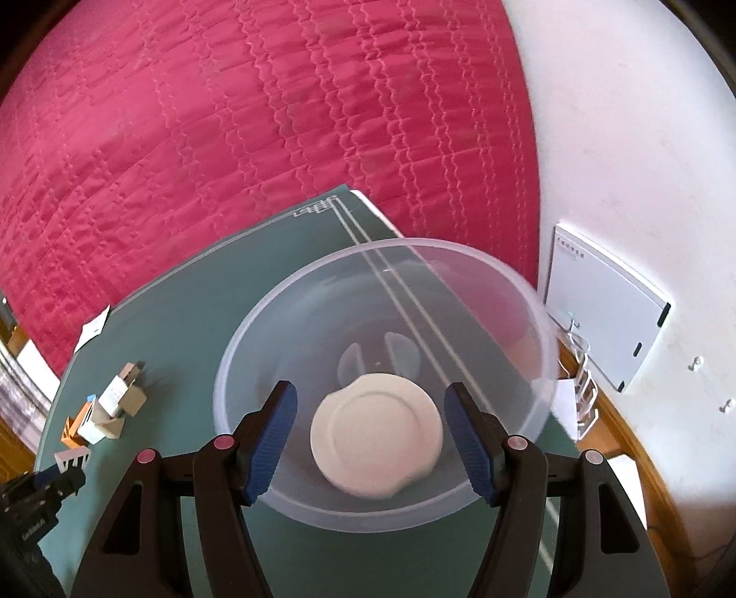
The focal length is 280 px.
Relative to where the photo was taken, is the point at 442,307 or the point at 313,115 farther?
the point at 313,115

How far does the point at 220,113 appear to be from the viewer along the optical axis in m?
0.373

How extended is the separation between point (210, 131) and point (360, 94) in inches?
11.43

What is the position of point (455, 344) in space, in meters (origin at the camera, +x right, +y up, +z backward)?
(0.060, -0.023, -0.192)

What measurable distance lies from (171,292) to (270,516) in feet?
1.413

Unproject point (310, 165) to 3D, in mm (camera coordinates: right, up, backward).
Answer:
(-112, 280, -487)

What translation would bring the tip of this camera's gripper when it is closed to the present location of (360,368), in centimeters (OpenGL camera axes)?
(-0.7, -0.3, -6.6)

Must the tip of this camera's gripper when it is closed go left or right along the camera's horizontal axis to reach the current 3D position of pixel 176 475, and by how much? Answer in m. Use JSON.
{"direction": "left", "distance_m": 0.058}

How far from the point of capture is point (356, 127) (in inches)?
18.11

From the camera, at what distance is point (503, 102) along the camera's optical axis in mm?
467

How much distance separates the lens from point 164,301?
1.297ft

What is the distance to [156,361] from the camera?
10.91 inches

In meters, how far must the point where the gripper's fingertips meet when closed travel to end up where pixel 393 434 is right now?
0.026

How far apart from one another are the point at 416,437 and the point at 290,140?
1.727ft

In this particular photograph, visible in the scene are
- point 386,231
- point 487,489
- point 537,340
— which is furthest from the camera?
point 386,231

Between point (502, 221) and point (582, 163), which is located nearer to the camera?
point (582, 163)

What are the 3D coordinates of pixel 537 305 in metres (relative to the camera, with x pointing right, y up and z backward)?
(0.104, 0.004, -0.154)

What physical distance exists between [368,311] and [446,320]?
66mm

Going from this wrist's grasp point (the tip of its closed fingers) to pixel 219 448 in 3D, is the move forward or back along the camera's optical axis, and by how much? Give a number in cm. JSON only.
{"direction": "back", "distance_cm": 5.9}

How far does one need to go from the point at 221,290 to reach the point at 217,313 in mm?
54

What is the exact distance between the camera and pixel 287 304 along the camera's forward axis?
0.240 meters

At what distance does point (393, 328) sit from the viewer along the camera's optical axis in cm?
21.9

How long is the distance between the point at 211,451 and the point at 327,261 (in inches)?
8.07

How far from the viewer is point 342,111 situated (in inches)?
17.14

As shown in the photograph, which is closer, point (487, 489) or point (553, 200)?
point (487, 489)

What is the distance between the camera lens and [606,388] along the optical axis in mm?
596

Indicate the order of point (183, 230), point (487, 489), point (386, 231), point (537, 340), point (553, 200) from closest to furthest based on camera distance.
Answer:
point (487, 489)
point (537, 340)
point (386, 231)
point (183, 230)
point (553, 200)
